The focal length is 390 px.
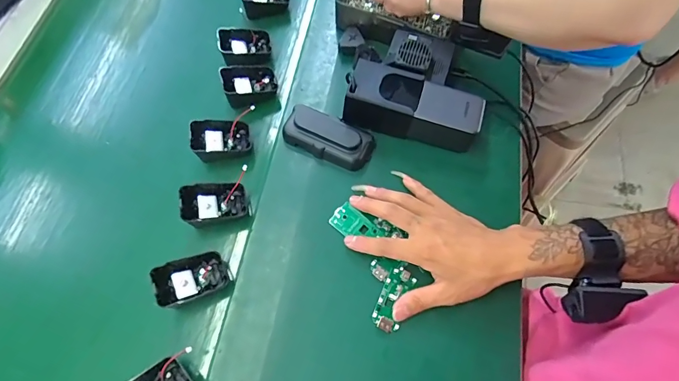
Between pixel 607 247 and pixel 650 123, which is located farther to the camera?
pixel 650 123

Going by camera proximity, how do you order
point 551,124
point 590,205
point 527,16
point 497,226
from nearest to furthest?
point 527,16
point 497,226
point 551,124
point 590,205

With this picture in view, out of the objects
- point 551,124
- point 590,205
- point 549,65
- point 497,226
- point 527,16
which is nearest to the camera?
point 527,16

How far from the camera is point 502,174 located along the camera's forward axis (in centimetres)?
47.8

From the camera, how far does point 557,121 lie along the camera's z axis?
756mm

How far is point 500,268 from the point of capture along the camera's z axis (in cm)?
37.4

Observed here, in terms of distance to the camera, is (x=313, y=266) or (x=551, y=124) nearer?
(x=313, y=266)

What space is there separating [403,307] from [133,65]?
19.21 inches

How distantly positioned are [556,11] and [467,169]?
0.186 m

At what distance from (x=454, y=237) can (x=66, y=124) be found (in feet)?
1.704

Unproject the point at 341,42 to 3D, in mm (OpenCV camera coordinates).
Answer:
(2, -201, 531)

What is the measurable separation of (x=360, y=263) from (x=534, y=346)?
214 millimetres

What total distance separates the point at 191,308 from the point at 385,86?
1.053ft

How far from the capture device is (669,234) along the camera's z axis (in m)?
0.359

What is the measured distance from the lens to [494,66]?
530 mm

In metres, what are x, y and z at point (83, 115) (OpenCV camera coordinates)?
(-0.343, -0.101, 0.526)

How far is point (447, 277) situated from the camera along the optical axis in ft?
1.250

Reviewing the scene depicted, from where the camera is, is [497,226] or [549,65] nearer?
[497,226]

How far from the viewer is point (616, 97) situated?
76.3cm

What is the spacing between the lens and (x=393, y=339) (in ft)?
1.324

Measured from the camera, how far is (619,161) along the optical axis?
1.269 metres

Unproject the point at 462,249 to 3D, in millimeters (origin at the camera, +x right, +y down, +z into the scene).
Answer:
(120, 58, 383)

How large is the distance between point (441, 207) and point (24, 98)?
1.991ft
